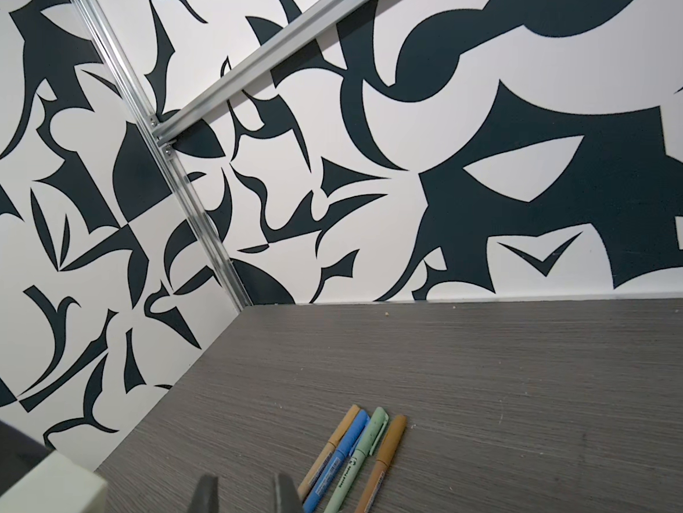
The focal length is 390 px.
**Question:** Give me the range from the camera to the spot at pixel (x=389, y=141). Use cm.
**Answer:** 58.6 centimetres

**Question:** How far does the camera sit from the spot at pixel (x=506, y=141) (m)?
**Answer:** 0.527 metres

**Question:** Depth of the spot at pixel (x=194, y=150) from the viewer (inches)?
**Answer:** 30.0 inches

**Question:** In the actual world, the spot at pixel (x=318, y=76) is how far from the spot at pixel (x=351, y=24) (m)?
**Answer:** 0.077 metres

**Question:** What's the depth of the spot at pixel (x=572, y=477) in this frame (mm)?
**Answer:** 361 millimetres

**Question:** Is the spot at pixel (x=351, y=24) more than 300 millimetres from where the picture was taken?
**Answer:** yes

